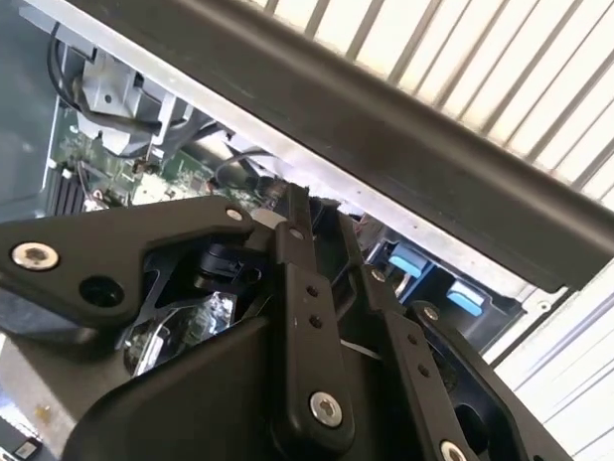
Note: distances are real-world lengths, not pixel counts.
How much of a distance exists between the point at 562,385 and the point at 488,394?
0.330 metres

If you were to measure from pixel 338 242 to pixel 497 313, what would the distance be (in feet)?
0.308

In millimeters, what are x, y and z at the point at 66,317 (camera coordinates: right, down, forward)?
(-39, 14, 62)

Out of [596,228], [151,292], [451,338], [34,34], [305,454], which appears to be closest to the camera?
[305,454]

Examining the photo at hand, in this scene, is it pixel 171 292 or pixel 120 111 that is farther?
pixel 120 111

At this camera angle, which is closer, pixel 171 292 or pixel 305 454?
pixel 305 454

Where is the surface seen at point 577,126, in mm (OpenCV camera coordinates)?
(193, -74, 279)

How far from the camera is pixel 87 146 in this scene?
402 millimetres

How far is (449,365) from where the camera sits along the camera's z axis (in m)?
0.105

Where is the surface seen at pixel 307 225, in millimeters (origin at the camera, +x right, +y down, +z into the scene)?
(0, -2, 134)

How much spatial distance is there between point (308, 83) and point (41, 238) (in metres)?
0.121

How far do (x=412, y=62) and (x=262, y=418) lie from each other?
290 mm

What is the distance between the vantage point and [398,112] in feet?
0.518

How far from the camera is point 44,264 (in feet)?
0.217

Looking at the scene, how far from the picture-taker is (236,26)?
165 mm

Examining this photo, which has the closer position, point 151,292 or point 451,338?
point 151,292

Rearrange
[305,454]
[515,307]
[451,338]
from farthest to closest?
[515,307] → [451,338] → [305,454]

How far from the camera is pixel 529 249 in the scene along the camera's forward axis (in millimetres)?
155

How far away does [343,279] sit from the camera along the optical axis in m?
0.131

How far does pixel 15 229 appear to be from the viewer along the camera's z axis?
7.0 centimetres

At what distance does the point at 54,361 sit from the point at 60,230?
0.080ft

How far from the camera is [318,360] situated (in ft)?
0.242
